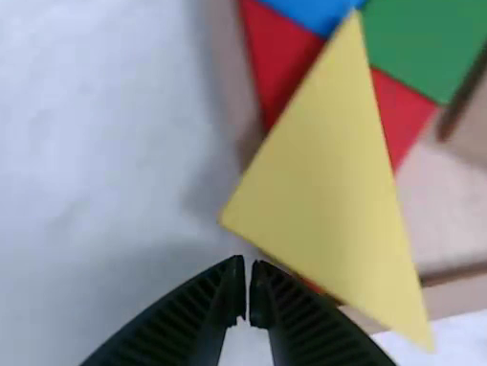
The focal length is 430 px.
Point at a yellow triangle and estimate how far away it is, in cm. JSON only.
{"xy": [314, 198], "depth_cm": 11.9}
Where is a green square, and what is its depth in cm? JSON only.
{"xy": [431, 21], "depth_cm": 12.7}
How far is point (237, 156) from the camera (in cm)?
13.6
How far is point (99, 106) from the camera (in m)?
0.142
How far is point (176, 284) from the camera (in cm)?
13.9
